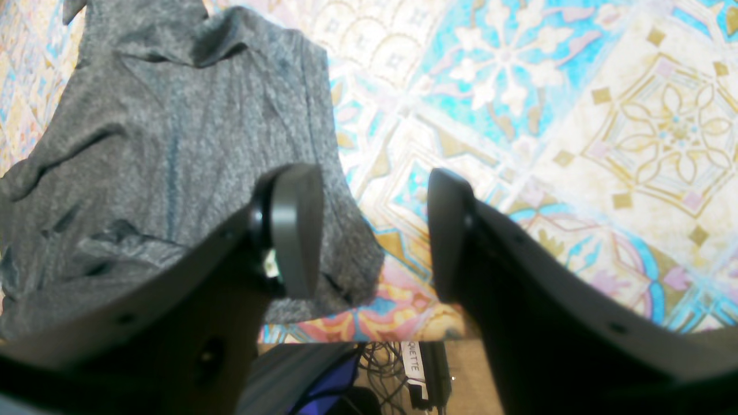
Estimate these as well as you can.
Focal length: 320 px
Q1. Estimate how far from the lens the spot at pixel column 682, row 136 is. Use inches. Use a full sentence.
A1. The camera sees the spot at pixel column 682, row 136 at a depth of 5.6 inches.

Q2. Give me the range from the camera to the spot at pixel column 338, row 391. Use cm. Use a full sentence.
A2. Measured from the camera, the spot at pixel column 338, row 391 is 51.4 centimeters away.

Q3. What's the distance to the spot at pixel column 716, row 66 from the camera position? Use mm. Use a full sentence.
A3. From the lens, the spot at pixel column 716, row 66 is about 137 millimeters away.

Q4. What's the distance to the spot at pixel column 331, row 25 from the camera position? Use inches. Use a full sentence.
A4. From where the picture was taken, the spot at pixel column 331, row 25 is about 8.5 inches away.

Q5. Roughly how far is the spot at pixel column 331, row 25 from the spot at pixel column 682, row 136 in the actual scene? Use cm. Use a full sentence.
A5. The distance separating the spot at pixel column 331, row 25 and the spot at pixel column 682, row 136 is roughly 20.7 centimeters.

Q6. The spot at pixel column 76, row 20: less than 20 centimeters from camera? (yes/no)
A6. no

